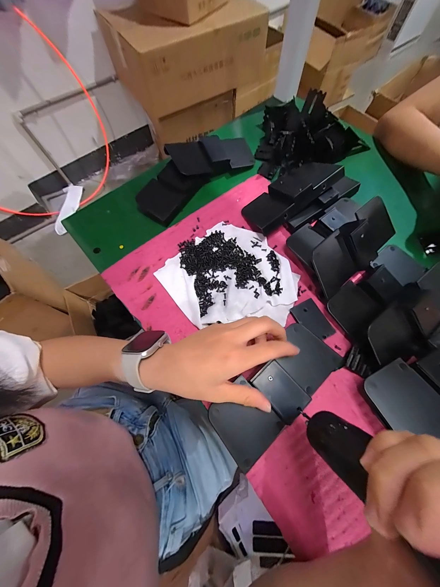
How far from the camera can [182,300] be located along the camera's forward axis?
305mm

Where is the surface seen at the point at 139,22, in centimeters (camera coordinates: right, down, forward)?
(-33.5, -112.9, 88.4)

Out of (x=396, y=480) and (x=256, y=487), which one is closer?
(x=396, y=480)

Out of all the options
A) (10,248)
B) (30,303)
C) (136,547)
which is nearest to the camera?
(136,547)

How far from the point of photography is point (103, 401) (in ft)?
1.280

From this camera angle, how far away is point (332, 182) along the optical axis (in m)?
0.340

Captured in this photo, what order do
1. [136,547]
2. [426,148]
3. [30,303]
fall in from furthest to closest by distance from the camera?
[30,303] > [426,148] > [136,547]

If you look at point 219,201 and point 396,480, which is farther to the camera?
point 219,201

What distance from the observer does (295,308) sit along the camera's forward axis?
29.4 cm

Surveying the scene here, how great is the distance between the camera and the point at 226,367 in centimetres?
20.1

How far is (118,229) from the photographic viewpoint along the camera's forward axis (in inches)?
15.83

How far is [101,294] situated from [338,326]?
104.5 cm

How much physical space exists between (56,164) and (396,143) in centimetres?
175.1

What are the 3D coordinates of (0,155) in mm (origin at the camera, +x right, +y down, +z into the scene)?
(-1170, -733, 1130)

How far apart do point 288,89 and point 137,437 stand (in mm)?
778

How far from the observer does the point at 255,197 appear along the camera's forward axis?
14.80 inches

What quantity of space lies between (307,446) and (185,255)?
291 mm

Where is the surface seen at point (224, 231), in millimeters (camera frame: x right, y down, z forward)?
(7, -103, 351)

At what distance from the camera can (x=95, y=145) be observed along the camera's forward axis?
1.400 metres

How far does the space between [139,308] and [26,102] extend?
152.0 centimetres

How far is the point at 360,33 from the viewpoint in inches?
52.74

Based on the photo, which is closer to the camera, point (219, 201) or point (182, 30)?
point (219, 201)

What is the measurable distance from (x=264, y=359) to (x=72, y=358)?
237 mm
